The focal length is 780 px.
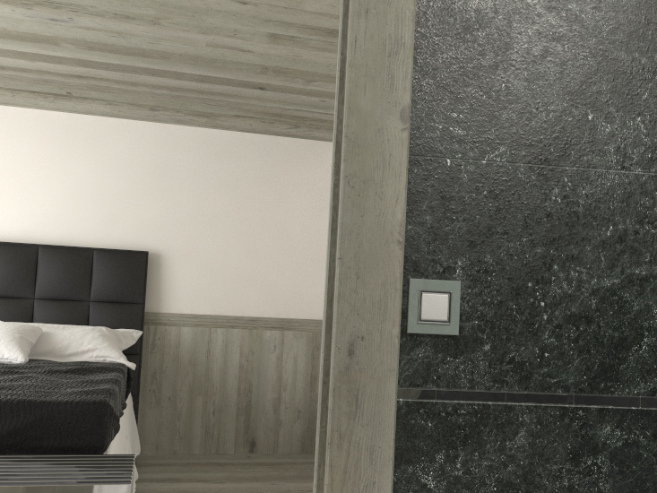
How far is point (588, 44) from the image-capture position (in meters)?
1.90

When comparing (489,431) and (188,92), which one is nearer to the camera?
(489,431)

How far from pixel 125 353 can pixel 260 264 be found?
1291 millimetres

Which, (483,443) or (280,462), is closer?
(483,443)

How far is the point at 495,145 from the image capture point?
6.14ft

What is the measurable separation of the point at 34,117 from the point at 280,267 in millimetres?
2258

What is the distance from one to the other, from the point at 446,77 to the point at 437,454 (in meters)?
0.90

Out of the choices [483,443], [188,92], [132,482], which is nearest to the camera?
[483,443]

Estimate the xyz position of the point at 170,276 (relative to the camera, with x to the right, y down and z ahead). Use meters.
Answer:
(-1.28, 0.25, 6.53)

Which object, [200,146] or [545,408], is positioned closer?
[545,408]

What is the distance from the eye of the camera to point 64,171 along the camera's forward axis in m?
6.42

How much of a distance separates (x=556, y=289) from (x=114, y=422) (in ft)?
8.13

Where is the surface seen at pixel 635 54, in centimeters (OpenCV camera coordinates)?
(76, -48, 190)

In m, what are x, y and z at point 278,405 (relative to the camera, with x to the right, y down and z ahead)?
(-0.42, 1.35, 6.64)

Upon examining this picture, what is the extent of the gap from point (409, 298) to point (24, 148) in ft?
17.3

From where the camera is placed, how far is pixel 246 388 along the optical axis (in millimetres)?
6593

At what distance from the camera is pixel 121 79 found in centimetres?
573

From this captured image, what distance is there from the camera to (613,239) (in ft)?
6.12

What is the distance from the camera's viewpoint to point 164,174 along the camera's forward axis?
6.57 meters

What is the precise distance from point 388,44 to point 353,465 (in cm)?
99

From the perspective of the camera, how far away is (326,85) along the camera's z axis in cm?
550

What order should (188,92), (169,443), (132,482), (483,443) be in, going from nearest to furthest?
1. (483,443)
2. (132,482)
3. (188,92)
4. (169,443)

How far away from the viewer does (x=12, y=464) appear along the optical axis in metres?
3.29
